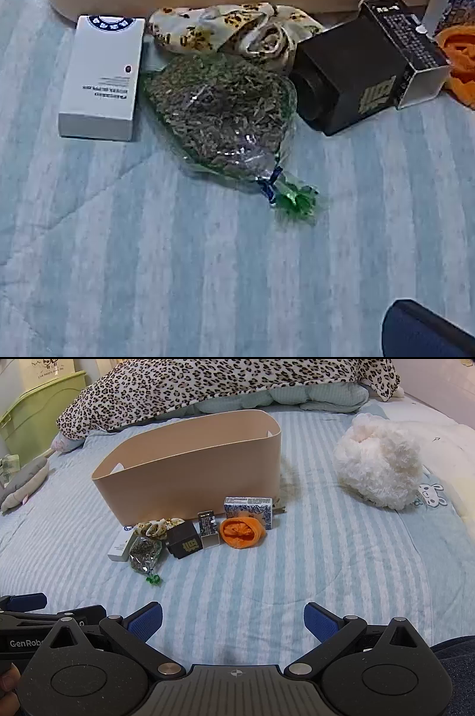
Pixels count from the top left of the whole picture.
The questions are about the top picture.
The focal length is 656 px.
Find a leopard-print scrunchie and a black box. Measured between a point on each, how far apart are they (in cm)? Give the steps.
Leopard-print scrunchie: pixel (236, 27), depth ≈ 26.1 cm
Black box: pixel (354, 83), depth ≈ 26.7 cm
Difference in the image plane ≈ 5.5 cm
Depth difference = 26.7 − 26.1 = 0.6 cm
Total distance = √(difference in the image plane² + depth difference²) = √(5.5² + 0.6²) = 5.5 cm
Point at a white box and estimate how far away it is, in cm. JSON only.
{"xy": [101, 89], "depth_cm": 27.4}
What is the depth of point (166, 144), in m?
0.278
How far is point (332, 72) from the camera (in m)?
0.270
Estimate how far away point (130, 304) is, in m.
0.237
